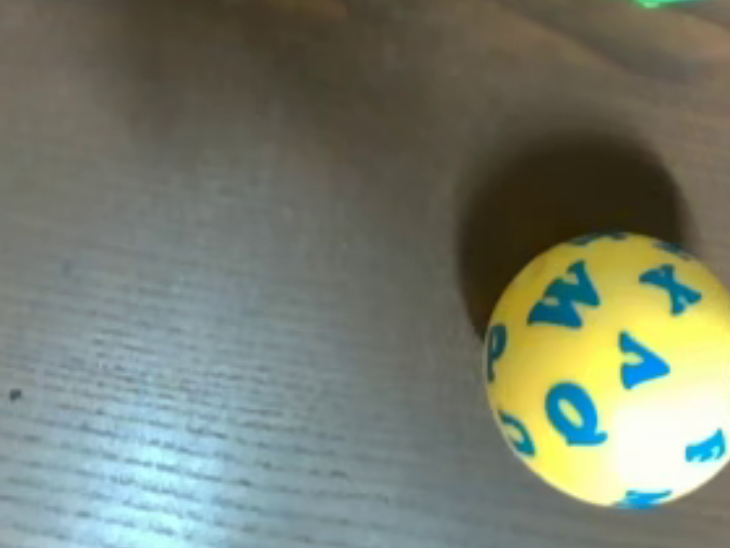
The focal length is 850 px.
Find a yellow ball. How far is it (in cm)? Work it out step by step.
Pixel: (621, 356)
Endpoints: (621, 233), (621, 504)
Size in the image = 504 - 233 = 271 px
Physical size: about 6.2 cm
Distance from the camera = focal length * physical size / size in the image = 850 * 6.2 / 271 = 19.4 cm
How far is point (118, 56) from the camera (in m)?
0.224
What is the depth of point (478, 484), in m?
0.246
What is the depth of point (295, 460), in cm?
24.0
